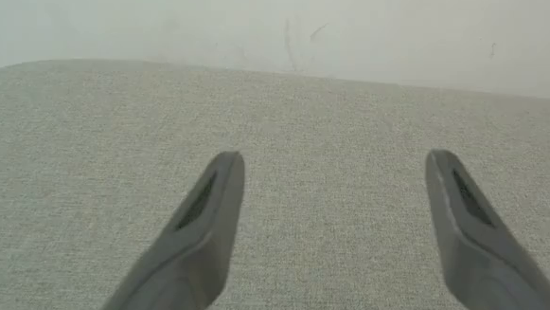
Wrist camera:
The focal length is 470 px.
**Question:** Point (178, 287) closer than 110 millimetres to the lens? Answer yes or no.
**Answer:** yes

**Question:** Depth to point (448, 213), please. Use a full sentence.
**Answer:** From the lens, point (448, 213) is about 82 millimetres away.

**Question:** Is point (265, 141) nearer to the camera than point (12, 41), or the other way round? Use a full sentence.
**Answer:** Measured from the camera, the closer of point (12, 41) and point (265, 141) is point (265, 141).

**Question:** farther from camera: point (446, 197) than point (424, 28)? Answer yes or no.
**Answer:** no

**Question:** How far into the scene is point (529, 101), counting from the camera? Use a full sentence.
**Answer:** From where the picture was taken, point (529, 101) is about 398 millimetres away.

